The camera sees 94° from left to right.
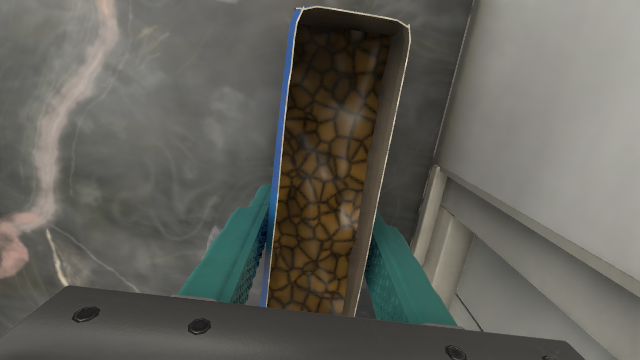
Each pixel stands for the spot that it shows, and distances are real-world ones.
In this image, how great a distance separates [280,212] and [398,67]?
105 millimetres

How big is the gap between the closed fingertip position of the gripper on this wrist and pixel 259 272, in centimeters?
9.7

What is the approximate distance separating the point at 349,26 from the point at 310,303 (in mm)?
163

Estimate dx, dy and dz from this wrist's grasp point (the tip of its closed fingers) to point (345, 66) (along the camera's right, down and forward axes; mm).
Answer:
(18, -83, -40)

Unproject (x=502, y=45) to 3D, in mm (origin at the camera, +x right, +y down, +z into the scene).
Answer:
(105, -77, 171)

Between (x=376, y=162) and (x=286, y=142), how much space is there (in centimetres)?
5.3

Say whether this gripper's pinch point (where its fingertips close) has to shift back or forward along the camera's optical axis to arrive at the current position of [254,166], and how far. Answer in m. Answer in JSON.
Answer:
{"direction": "forward", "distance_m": 0.027}

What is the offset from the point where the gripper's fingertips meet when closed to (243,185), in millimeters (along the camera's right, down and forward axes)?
(-58, -14, 32)

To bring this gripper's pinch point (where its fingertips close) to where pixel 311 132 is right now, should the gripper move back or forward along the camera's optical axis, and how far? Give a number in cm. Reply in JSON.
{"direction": "back", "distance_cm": 3.1}

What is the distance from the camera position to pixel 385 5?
20.5 centimetres

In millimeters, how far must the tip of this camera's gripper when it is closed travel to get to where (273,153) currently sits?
57

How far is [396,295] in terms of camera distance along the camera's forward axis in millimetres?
107

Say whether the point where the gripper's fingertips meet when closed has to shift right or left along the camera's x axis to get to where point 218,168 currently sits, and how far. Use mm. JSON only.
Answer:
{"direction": "left", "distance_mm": 77}

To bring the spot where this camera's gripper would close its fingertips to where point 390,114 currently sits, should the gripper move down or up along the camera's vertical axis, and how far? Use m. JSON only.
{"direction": "up", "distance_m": 0.049}

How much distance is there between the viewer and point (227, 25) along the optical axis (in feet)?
0.68

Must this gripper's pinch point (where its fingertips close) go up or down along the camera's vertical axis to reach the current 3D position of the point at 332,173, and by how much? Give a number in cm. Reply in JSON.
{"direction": "up", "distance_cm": 2.3}

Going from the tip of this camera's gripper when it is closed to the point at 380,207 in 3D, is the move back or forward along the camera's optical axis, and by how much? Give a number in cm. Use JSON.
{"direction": "forward", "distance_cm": 3.9}

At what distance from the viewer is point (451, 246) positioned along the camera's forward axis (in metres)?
0.22

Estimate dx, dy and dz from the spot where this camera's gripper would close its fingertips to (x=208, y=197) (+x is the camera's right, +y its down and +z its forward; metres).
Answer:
(-0.087, -0.005, 0.034)

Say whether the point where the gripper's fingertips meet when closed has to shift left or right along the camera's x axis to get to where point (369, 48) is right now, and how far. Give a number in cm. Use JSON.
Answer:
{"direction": "right", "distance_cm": 3.0}
